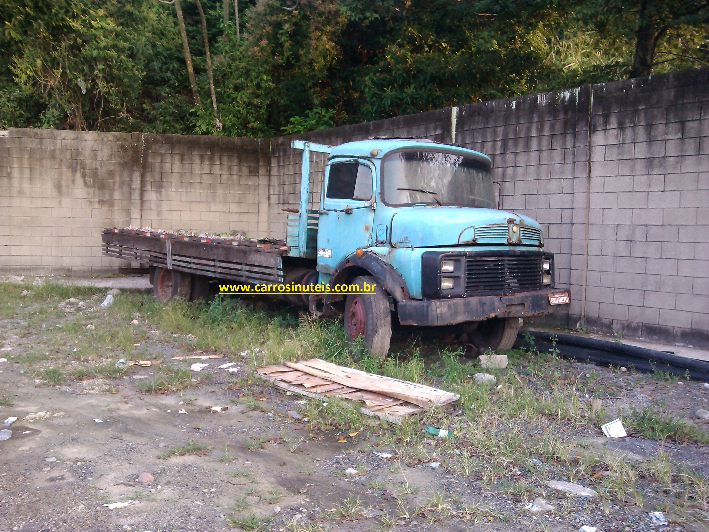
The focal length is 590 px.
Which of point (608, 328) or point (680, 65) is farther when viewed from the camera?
point (680, 65)

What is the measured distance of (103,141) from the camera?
41.1ft

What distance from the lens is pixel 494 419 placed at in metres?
4.62

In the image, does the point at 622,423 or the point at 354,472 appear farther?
the point at 622,423

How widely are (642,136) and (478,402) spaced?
15.1 feet

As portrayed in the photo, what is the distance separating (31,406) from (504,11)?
33.7 feet

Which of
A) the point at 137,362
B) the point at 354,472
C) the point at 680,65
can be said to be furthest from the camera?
the point at 680,65

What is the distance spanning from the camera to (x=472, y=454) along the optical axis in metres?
4.06

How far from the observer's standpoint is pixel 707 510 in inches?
129

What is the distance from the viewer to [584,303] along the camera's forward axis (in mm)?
8008

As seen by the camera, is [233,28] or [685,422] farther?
[233,28]

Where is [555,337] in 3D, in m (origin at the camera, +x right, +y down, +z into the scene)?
(2.39, 0.85, 6.99)

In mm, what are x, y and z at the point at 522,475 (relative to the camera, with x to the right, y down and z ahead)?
(1070, 1339, 3750)

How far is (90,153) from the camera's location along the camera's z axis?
40.9 feet

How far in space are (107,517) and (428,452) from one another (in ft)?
6.83

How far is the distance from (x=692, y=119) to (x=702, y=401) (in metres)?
3.51

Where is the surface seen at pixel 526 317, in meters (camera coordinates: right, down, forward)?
(1.81, 0.55, 6.17)

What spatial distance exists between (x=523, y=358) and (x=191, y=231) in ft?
26.9

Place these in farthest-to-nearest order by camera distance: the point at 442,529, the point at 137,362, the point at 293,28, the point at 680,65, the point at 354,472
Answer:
the point at 293,28 > the point at 680,65 > the point at 137,362 > the point at 354,472 > the point at 442,529

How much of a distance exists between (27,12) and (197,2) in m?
5.62

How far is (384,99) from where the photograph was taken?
41.3ft

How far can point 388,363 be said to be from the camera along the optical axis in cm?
588

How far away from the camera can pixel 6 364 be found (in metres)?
6.21
